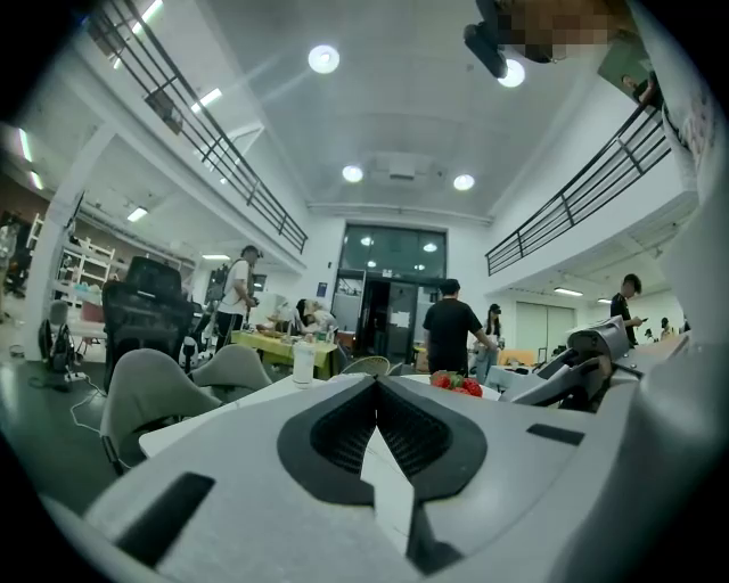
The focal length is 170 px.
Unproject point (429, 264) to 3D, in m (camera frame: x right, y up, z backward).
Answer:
(1.964, 0.905, -5.512)

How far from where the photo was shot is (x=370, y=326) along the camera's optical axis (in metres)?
5.296

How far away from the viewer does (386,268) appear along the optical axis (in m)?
5.598

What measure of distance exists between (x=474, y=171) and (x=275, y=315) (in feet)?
18.110

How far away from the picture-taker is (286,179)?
4201 mm

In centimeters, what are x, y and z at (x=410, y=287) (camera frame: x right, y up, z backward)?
(127.6, 14.3, -542.6)

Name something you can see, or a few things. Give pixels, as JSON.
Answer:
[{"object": "strawberries", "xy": [458, 386]}]

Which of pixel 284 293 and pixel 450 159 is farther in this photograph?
pixel 284 293

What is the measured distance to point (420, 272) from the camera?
548.6 cm

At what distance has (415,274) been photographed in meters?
5.477

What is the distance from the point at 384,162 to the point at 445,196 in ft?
7.069

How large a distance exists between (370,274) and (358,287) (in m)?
0.577

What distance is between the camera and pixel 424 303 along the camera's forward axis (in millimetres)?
5290

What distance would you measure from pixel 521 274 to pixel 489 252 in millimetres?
1695

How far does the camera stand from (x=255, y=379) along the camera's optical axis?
968mm

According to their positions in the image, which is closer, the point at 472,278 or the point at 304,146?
the point at 304,146

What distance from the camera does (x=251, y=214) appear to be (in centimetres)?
293.3

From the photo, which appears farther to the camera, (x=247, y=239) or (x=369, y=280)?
(x=369, y=280)
